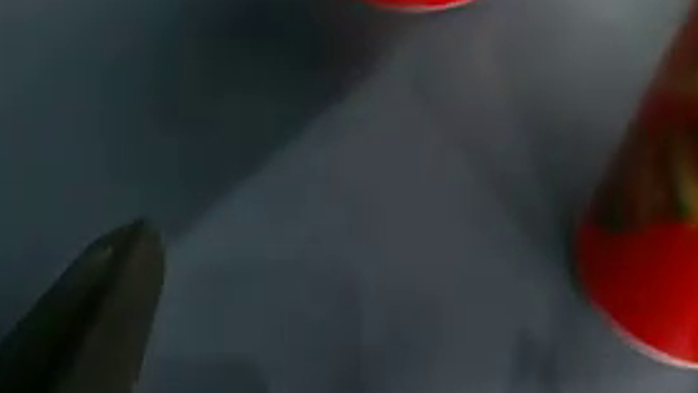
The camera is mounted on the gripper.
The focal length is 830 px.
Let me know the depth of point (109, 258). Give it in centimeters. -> Roughly 11.6 cm.
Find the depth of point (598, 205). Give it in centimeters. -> Roughly 21.6 cm.
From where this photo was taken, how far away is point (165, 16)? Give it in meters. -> Roughly 0.295 m.
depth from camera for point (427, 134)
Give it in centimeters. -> Roughly 26.7 cm.
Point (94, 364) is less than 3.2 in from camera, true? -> No.
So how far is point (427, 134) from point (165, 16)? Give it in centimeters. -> Roughly 10.0 cm.
